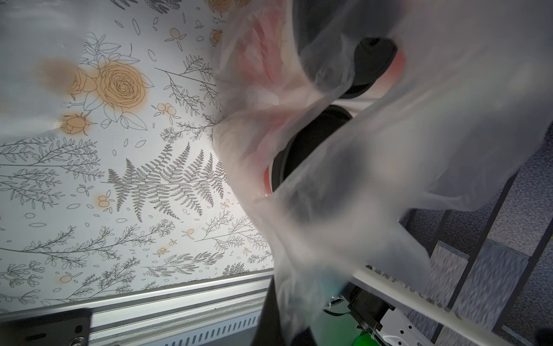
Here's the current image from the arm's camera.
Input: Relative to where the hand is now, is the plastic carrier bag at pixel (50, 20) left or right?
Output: left
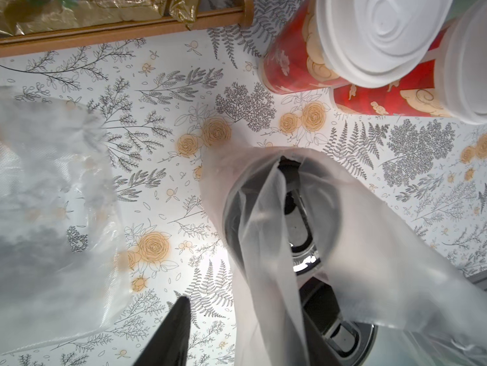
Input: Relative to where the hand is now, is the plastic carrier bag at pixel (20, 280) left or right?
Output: left
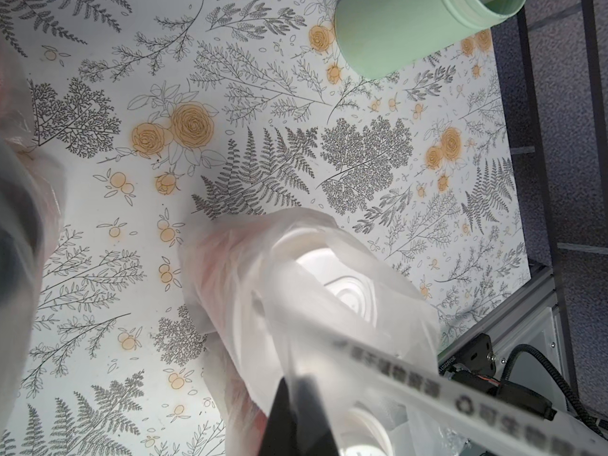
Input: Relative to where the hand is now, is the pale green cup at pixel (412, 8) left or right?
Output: right
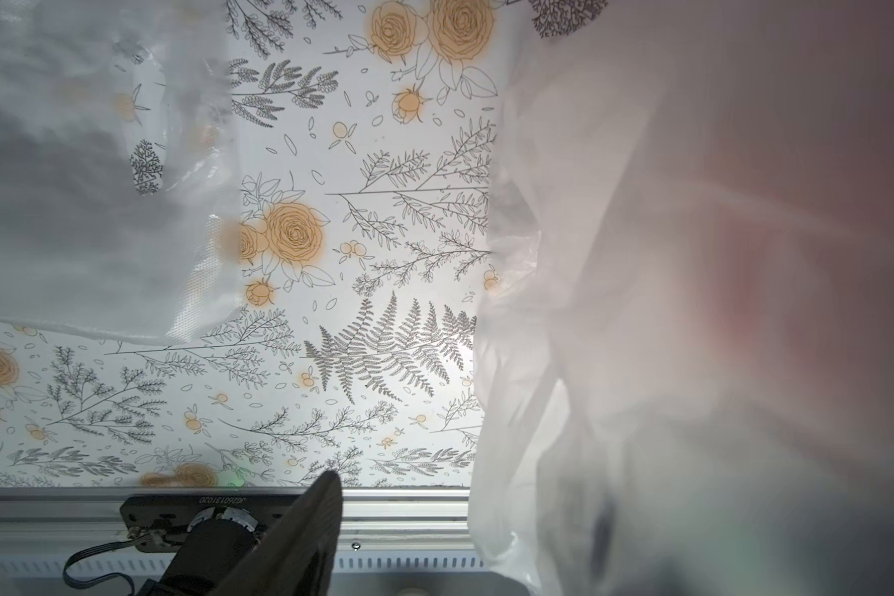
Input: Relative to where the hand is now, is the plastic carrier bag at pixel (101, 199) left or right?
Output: left
